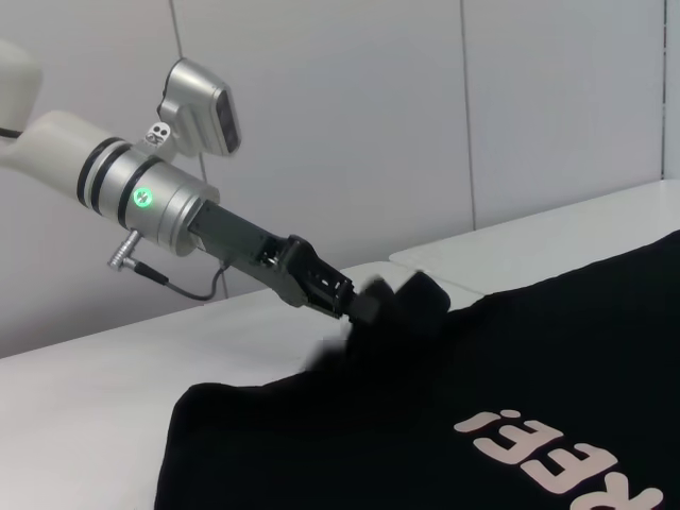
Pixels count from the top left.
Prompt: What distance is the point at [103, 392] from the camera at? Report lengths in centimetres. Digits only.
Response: 58.7

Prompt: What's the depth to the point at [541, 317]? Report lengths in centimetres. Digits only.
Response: 62.1

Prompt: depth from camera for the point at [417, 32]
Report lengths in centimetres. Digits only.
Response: 88.8

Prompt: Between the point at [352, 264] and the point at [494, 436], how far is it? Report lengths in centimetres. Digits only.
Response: 51.3

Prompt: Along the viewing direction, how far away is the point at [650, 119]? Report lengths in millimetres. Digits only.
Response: 1086

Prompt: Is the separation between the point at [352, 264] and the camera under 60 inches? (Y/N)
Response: Y

